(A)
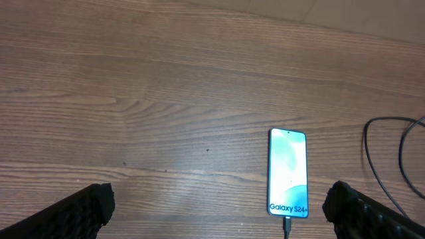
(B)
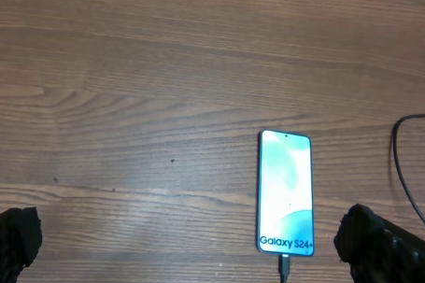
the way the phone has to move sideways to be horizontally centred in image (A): left.
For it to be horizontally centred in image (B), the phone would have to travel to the left.
